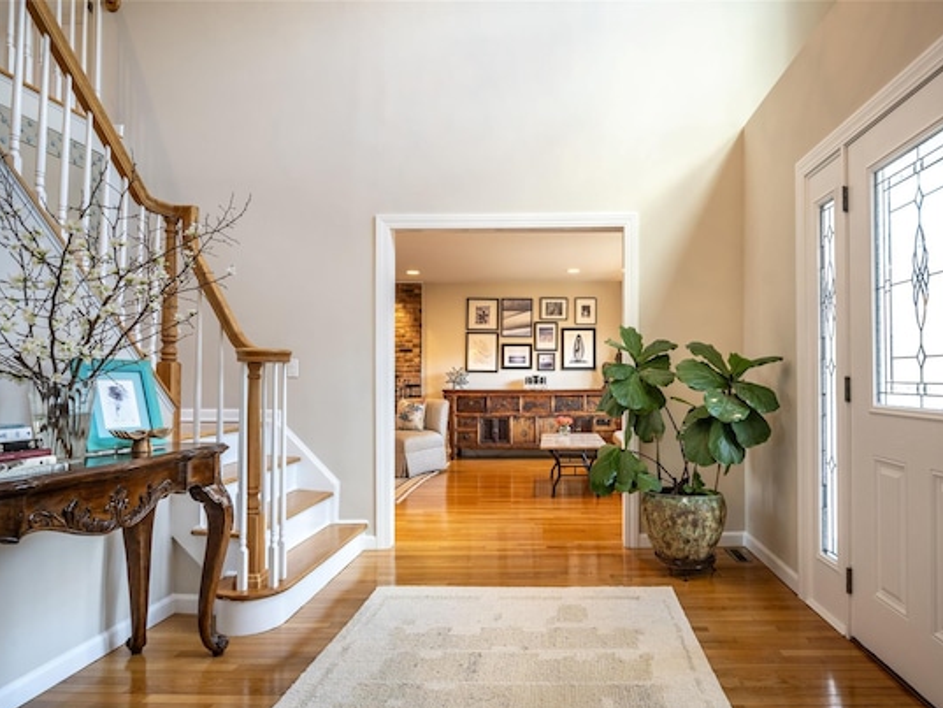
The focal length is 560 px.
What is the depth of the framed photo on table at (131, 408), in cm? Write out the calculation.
Edges: (126, 359), (126, 450)
Physical size ≈ 30.7 cm
Size in the image = 450 − 359 = 91 px
Distance from the camera = focal length × physical size ÷ size in the image = 560 × 30.7 ÷ 91 = 188.9 cm
